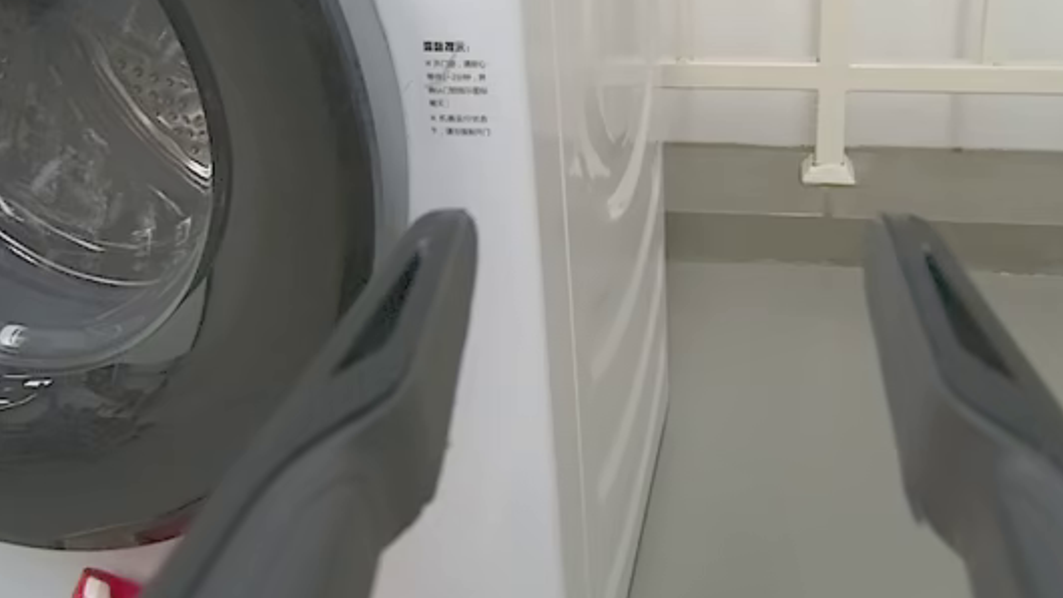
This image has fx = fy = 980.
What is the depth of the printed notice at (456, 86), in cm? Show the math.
True size ≈ 5.0 cm
Endpoints: (455, 42), (459, 138)
Size in pixels = √((459 - 455)² + (138 - 42)²) = 96 px
Distance = focal length × true size / size in pixels = 980 × 5.0 / 96 = 51.0 cm
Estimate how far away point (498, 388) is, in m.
0.56
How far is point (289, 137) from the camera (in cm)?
48.2
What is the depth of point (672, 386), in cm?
117.2
